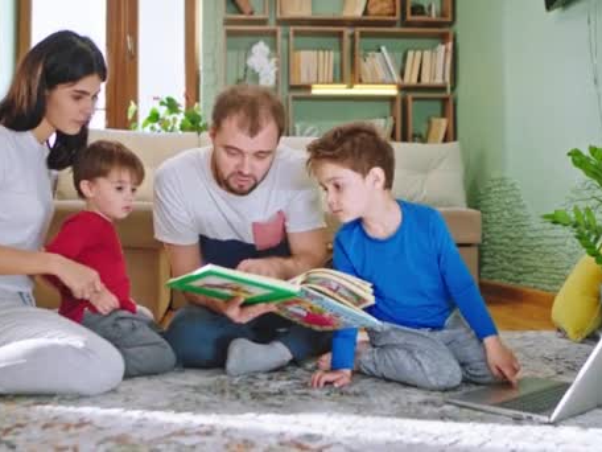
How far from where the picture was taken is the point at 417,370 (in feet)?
5.08

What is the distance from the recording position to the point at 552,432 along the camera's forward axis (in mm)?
1214

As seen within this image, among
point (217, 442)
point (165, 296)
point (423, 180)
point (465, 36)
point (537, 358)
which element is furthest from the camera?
point (465, 36)

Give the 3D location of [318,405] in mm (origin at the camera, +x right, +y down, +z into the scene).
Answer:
(34, 340, 1393)

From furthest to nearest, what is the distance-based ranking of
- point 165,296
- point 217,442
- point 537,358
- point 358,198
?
1. point 165,296
2. point 537,358
3. point 358,198
4. point 217,442

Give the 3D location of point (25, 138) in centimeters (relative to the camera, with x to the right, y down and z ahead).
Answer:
(-59, -19, 154)

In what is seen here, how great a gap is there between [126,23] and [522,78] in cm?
291

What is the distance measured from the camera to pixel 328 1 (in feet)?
16.0

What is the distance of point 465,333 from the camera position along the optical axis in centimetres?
162

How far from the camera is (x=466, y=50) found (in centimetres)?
455

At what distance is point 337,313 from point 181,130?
8.99 feet

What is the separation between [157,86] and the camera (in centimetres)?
526

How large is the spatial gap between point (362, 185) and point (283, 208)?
287mm

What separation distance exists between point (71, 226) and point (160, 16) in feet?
13.0

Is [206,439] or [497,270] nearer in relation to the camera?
[206,439]

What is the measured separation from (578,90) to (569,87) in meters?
0.09

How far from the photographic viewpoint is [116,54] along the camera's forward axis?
5.18 m

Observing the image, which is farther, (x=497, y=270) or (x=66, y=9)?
(x=66, y=9)

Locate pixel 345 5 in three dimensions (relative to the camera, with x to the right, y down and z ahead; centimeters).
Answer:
(29, -145, 484)

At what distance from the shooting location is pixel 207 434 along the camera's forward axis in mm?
1179

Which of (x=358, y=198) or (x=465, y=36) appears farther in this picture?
(x=465, y=36)

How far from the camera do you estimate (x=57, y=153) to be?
65.0 inches

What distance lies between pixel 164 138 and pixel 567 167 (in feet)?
5.83
